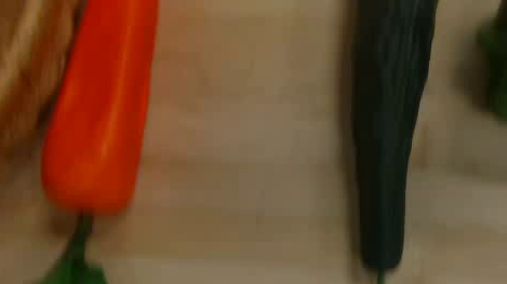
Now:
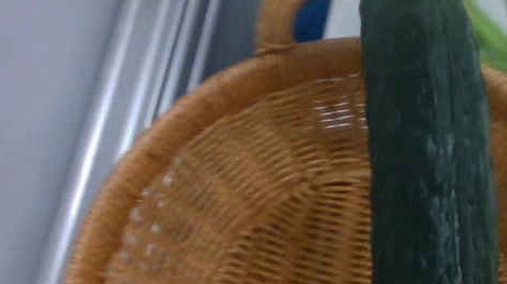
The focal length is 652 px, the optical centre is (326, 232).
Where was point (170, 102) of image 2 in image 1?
out of view
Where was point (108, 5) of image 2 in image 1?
out of view
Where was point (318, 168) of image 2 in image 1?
out of view
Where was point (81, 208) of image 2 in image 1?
out of view
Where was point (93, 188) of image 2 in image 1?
out of view
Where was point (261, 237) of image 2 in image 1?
out of view
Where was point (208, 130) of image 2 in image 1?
out of view
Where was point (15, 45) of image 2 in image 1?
out of view
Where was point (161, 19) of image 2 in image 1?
out of view
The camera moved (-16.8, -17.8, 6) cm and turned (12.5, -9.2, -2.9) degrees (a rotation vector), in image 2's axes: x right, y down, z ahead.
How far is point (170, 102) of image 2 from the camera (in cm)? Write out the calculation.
Match in image 1: out of view, so can't triangulate
Estimated depth: about 54.0 cm
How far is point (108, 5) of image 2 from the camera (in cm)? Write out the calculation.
Match in image 1: out of view, so can't triangulate
Estimated depth: about 56.0 cm
